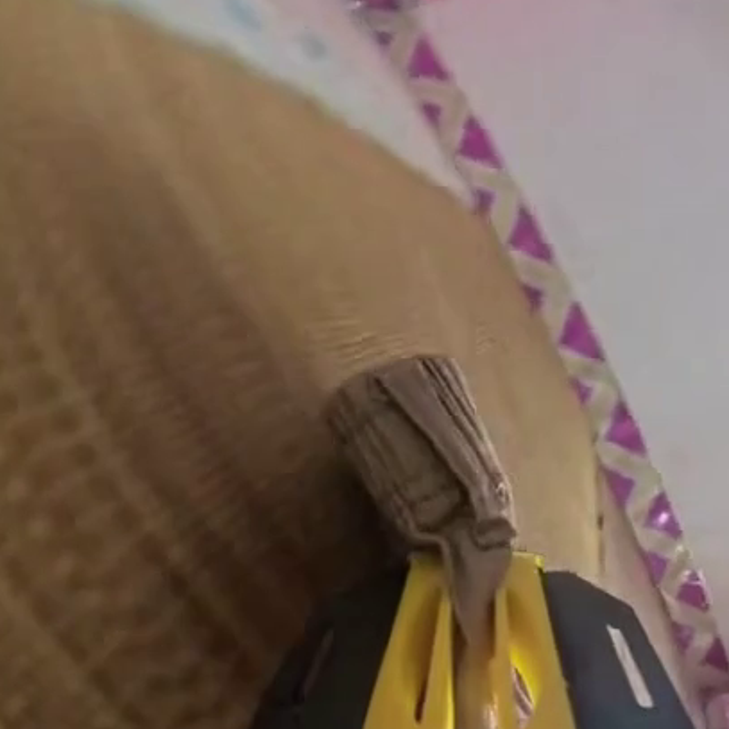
Determine the distance from point (248, 597) to point (728, 316). Give it in meters. Answer: 2.51 m
Determine the distance from point (595, 153) to point (724, 661). Give it in meters. Answer: 3.00 m
Determine the distance from point (620, 289) to point (634, 208). Give it in meters. Answer: 0.39 m
What's the range from the camera to point (248, 597), in meters? Answer: 0.27 m
i need the depth for point (531, 231)
Give it in meters. Answer: 2.34 m
Say whether point (620, 289) is located less than 3 m from the camera that shot this. (yes/no) Answer: yes
Tell me how far into the scene point (595, 153) sits, measured from the camera. Give it in meters. Answer: 2.19 m
